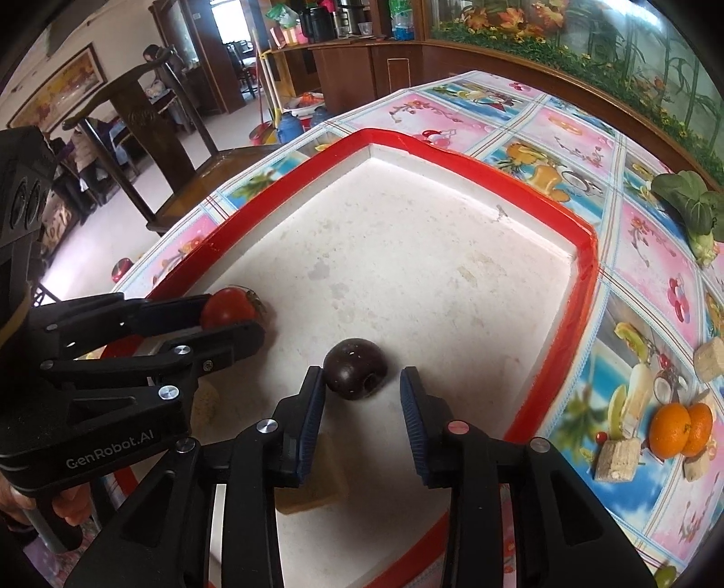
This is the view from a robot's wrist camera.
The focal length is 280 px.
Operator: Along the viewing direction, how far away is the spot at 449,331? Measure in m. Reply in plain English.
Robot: Relative to the camera, the spot at 449,331 sits at a depth of 0.135 metres.
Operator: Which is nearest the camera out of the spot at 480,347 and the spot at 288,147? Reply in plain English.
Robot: Of the spot at 480,347 and the spot at 288,147, the lower depth value goes to the spot at 480,347.
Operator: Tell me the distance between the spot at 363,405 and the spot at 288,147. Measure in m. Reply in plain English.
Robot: The spot at 288,147 lies at a distance from the spot at 363,405 of about 0.240 metres.
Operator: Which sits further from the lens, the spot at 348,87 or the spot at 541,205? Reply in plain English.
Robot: Ranking the spot at 541,205 and the spot at 348,87 by depth, the farther comes out as the spot at 348,87.
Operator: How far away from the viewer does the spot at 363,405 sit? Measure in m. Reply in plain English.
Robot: The range from the camera to the spot at 363,405 is 0.122 metres.
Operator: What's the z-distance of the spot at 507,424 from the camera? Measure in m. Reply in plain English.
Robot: The spot at 507,424 is at a depth of 0.108 metres.
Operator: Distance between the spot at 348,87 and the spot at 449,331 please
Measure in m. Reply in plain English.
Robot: Taking depth into account, the spot at 348,87 and the spot at 449,331 are 1.500 metres apart.
